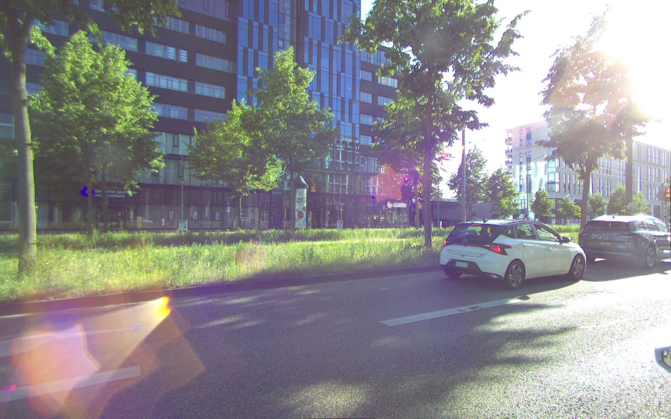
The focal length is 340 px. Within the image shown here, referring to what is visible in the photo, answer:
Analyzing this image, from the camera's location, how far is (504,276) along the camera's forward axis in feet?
23.5

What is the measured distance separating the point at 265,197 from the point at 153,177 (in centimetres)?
1314

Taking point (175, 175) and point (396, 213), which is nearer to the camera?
point (175, 175)

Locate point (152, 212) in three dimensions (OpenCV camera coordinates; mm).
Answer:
(-21162, 57, 39221)

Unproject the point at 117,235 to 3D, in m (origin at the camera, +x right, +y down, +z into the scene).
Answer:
(-9.79, 1.00, 15.26)

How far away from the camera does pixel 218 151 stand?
3042 centimetres

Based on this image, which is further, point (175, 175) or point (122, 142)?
point (175, 175)

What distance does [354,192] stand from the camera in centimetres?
5277

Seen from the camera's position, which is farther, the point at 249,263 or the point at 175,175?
the point at 175,175

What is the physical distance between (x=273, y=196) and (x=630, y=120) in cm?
3775

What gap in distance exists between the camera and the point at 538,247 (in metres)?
7.74

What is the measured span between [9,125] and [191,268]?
152 inches

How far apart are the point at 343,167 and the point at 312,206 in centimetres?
700

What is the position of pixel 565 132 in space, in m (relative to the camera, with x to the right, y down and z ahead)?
(9.62, -3.23, 14.57)

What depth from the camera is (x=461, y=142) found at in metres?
28.5

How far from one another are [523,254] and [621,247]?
5689 millimetres

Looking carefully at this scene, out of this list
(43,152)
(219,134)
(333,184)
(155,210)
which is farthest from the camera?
(333,184)

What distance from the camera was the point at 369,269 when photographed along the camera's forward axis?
8.39 metres

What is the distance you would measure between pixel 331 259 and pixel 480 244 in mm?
3468

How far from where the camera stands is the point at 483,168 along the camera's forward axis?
148 ft

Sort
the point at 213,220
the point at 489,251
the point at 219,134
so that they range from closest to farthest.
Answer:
the point at 489,251 → the point at 219,134 → the point at 213,220

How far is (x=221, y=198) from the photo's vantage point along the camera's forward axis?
1702 inches

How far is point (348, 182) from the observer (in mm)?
53716
